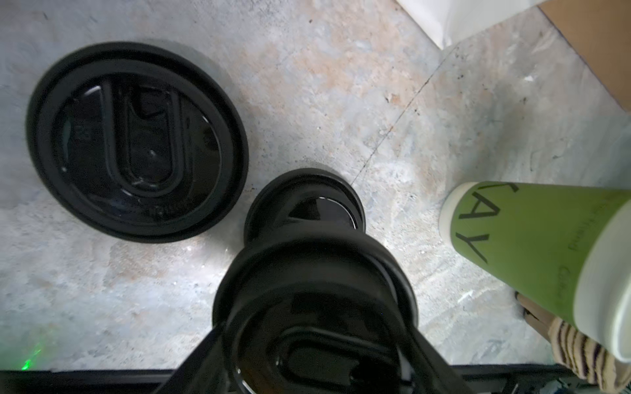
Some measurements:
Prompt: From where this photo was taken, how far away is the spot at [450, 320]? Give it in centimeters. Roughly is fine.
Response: Around 24 cm.

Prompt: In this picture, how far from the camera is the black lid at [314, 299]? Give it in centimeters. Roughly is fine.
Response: Around 7 cm.

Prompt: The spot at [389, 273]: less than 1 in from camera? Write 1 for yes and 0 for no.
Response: 0

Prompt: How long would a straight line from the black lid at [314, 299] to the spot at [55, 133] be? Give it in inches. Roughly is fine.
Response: Around 5 in.

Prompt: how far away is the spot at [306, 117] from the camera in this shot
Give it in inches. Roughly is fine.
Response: Around 6 in.

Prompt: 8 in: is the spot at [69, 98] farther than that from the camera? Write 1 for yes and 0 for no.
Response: 0

